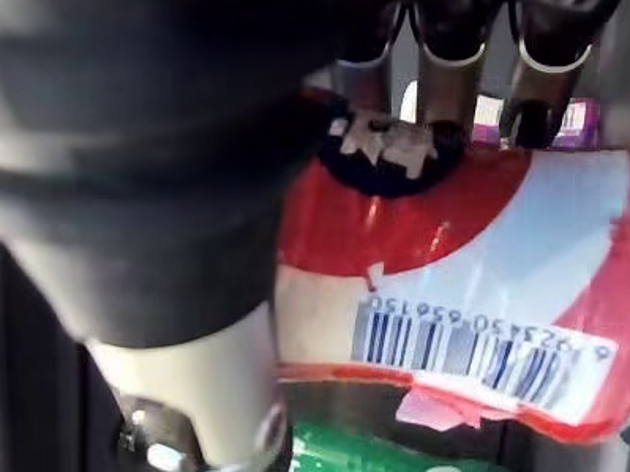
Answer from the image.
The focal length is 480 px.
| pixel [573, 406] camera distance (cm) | 8.1 |
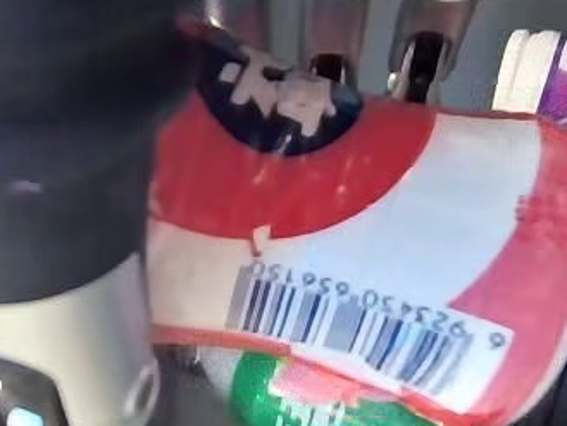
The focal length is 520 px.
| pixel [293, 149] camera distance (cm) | 9.2 |
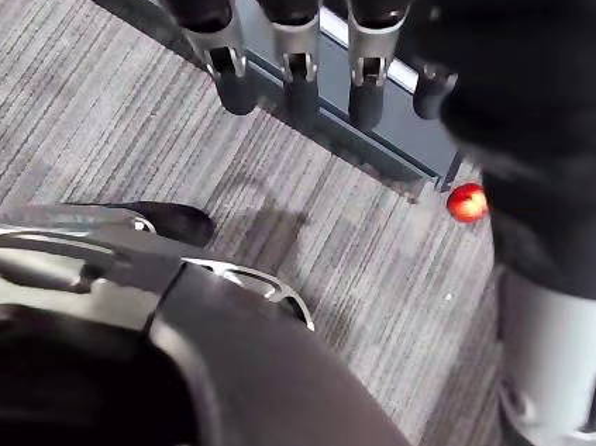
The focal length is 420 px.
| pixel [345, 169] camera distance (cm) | 59.8 |
